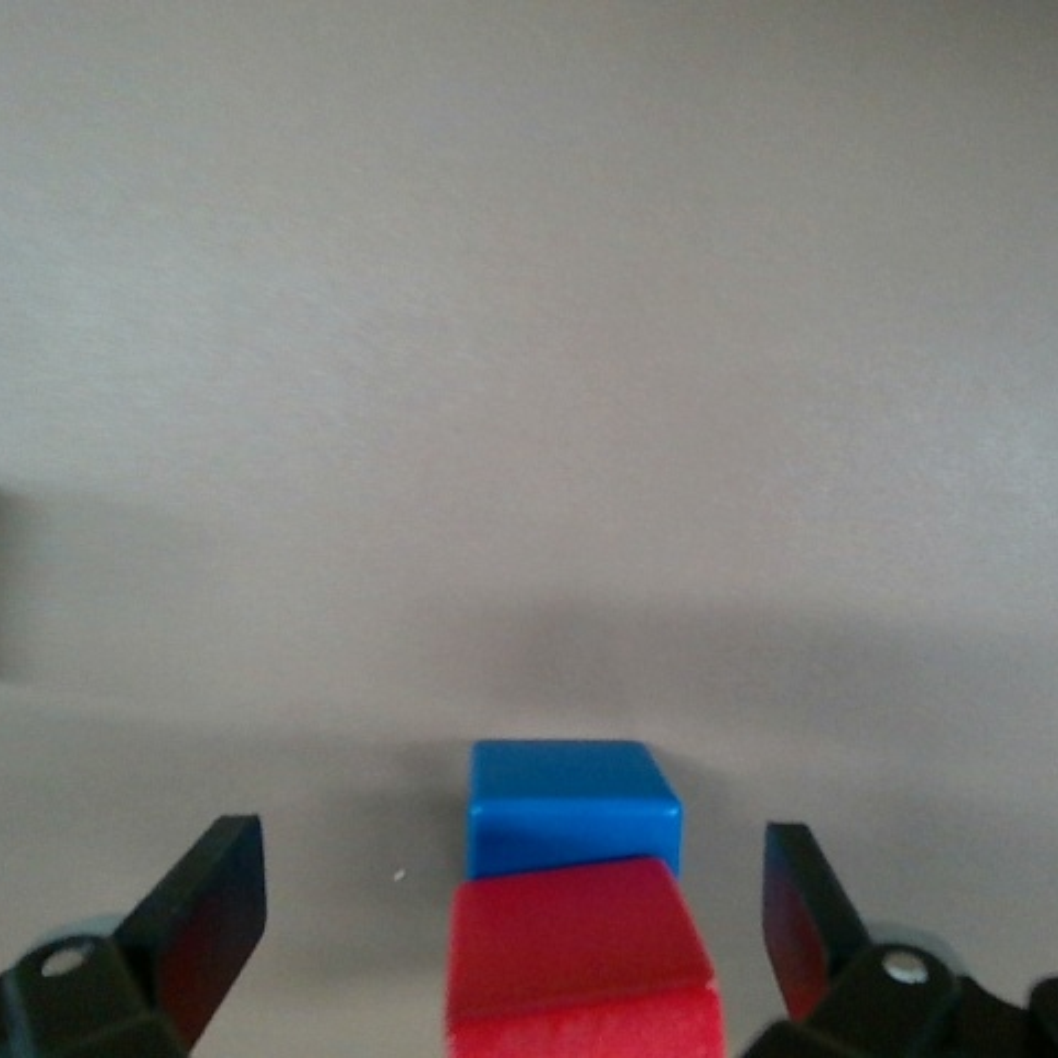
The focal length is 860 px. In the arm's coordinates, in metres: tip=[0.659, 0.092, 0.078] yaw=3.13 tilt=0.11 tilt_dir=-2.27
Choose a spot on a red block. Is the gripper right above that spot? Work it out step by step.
Red block: at (576, 955)
Spot straight below the gripper: (519, 768)
Offset right in the image ≈ 0.010 m
Offset up in the image ≈ -0.023 m
Image right, in the arm's axes = (cos(yaw), sin(yaw)) = (cos(3.13), sin(3.13)) = (-1.000, 0.012)
Image up, in the arm's axes = (-sin(yaw), cos(yaw)) = (-0.012, -1.000)
Move = offset right × image right + offset up × image up = 0.010 × (-1.000, 0.012) + (-0.023) × (-0.012, -1.000) = (-0.010, 0.023) m
Target = tip + move = (0.659, 0.092) + (-0.010, 0.023) = (0.649, 0.115) m
Length of the move = √((-0.010)² + 0.023²) = 0.025 m
Lined up (within 0.02 m)? 0.025 ≥ 0.02, so no
